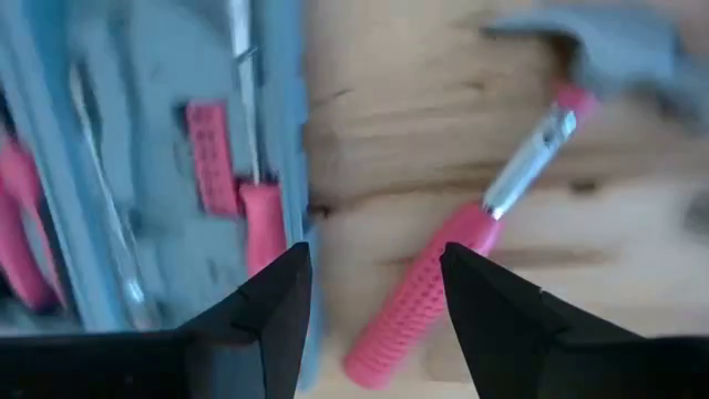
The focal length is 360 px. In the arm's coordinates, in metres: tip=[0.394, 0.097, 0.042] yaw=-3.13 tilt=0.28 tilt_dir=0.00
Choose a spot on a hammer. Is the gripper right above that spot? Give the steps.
Hammer: pixel (632, 57)
Where the gripper would land: (412, 200)
Gap right in the image ≈ 0.070 m
Gap up in the image ≈ 0.059 m
Image right, in the arm's axes = (cos(yaw), sin(yaw)) = (cos(-3.13), sin(-3.13)) = (-1.000, -0.012)
Image up, in the arm's axes = (-sin(yaw), cos(yaw)) = (0.012, -1.000)
Move = gap right · image right + gap up · image up = 0.070 · (-1.000, -0.012) + 0.059 · (0.012, -1.000) = (-0.069, -0.060) m
New position = tip + move = (0.394, 0.097) + (-0.069, -0.060) = (0.325, 0.037) m
Distance to move = √((-0.069)² + (-0.060)²) = 0.091 m
Lined up (within 0.02 m)? 0.091 ≥ 0.02, so no
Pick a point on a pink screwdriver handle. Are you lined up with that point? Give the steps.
Pink screwdriver handle: pixel (259, 195)
Where the gripper would land: (412, 200)
Gap right in the image ≈ -0.064 m
Gap up in the image ≈ 0.003 m
Image right, in the arm's axes = (cos(yaw), sin(yaw)) = (cos(-3.13), sin(-3.13)) = (-1.000, -0.012)
Image up, in the arm's axes = (-sin(yaw), cos(yaw)) = (0.012, -1.000)
Move = gap right · image right + gap up · image up = -0.064 · (-1.000, -0.012) + 0.003 · (0.012, -1.000) = (0.064, -0.002) m
New position = tip + move = (0.394, 0.097) + (0.064, -0.002) = (0.458, 0.095) m
Distance to move = √(0.064² + (-0.002)²) = 0.064 m
Lined up (within 0.02 m)? 0.064 ≥ 0.02, so no
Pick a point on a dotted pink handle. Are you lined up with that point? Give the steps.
Dotted pink handle: pixel (414, 306)
Where the gripper would land: (412, 200)
Gap right in the image ≈ 0.005 m
Gap up in the image ≈ -0.046 m
Image right, in the arm's axes = (cos(yaw), sin(yaw)) = (cos(-3.13), sin(-3.13)) = (-1.000, -0.012)
Image up, in the arm's axes = (-sin(yaw), cos(yaw)) = (0.012, -1.000)
Move = gap right · image right + gap up · image up = 0.005 · (-1.000, -0.012) + (-0.046) · (0.012, -1.000) = (-0.006, 0.046) m
New position = tip + move = (0.394, 0.097) + (-0.006, 0.046) = (0.388, 0.143) m
Distance to move = √((-0.006)² + 0.046²) = 0.046 m
Lined up (within 0.02 m)? 0.046 ≥ 0.02, so no
